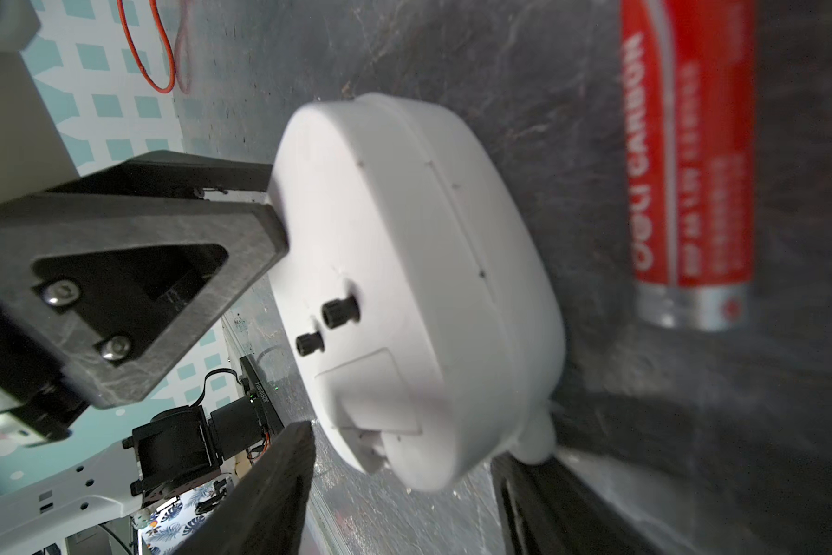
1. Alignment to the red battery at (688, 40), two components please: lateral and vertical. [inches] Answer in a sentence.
Aiming the tool tip at the red battery at (688, 40) without moving forward requires 1.4 in to the right and 3.7 in up.
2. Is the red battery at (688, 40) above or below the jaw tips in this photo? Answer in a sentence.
The red battery at (688, 40) appears above the jaw tips in the photo.
